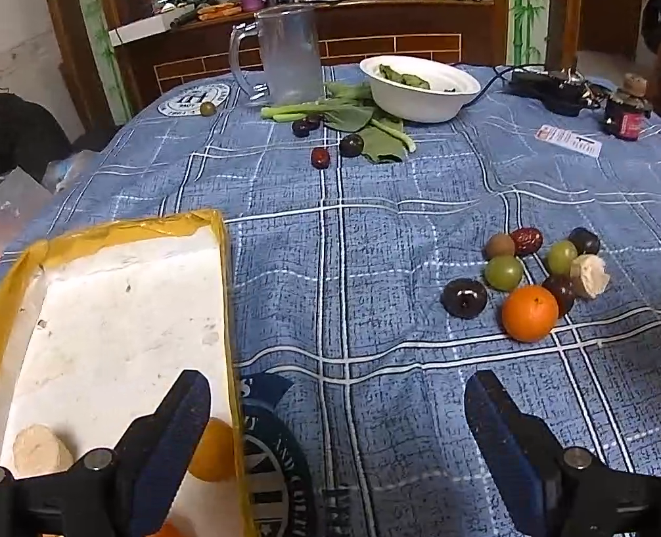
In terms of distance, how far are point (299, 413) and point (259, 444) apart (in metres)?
0.029

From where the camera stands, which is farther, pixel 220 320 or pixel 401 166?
pixel 401 166

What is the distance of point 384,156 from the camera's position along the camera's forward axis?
39.2 centimetres

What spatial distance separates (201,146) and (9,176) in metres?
0.543

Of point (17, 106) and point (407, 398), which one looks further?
point (17, 106)

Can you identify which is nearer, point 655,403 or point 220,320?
point 655,403

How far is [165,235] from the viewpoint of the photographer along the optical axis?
30.5cm

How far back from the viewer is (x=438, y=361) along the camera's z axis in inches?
8.88

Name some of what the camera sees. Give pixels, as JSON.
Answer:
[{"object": "yellow-rimmed tray", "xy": [223, 298]}]

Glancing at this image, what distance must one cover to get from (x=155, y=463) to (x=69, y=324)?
254mm

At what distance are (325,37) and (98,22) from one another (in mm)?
892

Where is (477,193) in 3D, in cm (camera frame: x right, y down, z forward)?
(13.1, -6.7, 34.0)

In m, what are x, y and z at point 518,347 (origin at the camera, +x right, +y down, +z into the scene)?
(0.114, 0.048, 0.224)

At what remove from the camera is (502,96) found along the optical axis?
52.0 cm

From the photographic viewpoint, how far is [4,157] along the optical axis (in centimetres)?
85.8

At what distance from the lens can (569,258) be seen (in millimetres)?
247

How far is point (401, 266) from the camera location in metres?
0.283

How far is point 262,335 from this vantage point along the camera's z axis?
0.812ft
